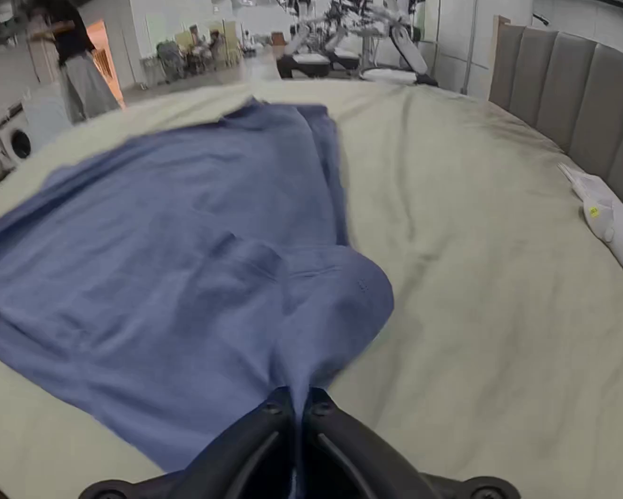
more distant: the point at (206, 74) or the point at (411, 235):
point at (206, 74)
the point at (243, 96) depth value (cm):
64
the point at (148, 126) farther than the point at (461, 359) by (cm):
38
Euclidean the point at (461, 359)–the point at (430, 225) (cm):
12
viewer distance to the point at (430, 225) (cm):
23
camera depth of the point at (307, 131) (cm):
34
